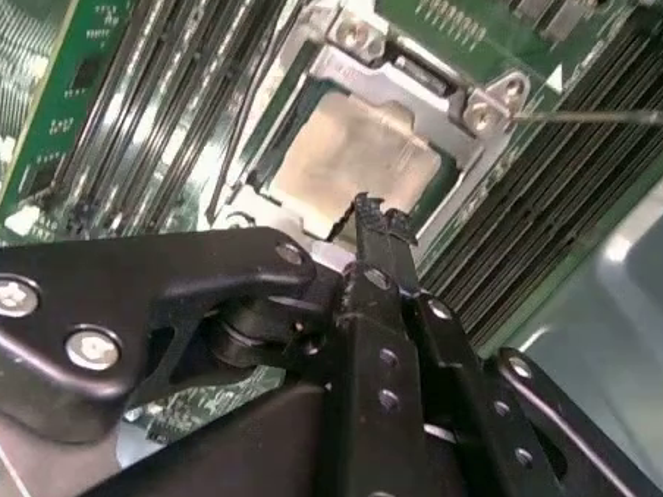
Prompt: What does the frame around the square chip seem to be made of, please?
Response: It seems to be made of silvery metal.

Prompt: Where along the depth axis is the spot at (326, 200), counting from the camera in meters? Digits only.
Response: 0.185

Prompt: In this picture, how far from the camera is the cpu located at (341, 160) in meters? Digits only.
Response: 0.179

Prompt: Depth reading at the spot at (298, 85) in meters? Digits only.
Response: 0.172

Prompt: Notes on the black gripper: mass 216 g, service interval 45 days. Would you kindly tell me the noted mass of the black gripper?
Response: 216 g

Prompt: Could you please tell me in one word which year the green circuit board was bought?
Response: Unknown

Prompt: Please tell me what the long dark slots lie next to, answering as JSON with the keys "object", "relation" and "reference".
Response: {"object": "long dark slots", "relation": "next to", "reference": "processor socket"}

